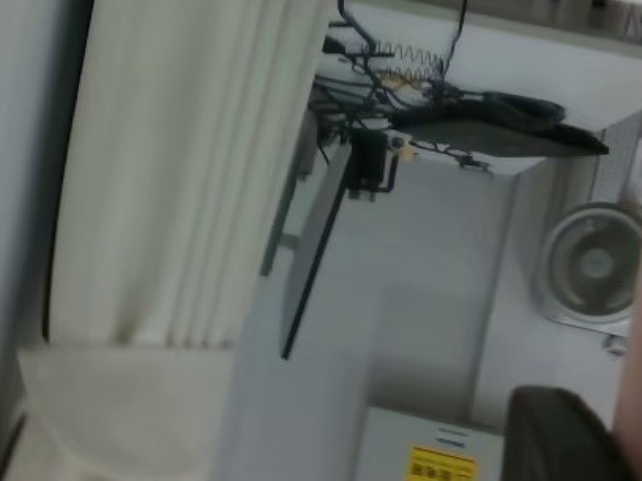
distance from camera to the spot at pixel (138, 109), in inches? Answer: 29.1 in.
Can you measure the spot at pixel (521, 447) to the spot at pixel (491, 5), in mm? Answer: 1034 mm.
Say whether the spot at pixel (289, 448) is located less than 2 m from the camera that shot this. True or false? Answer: False.
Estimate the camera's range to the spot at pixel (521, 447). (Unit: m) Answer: 0.117 m.
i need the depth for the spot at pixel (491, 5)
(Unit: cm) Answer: 109.6 cm.
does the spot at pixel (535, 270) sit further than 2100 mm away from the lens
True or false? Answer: True.
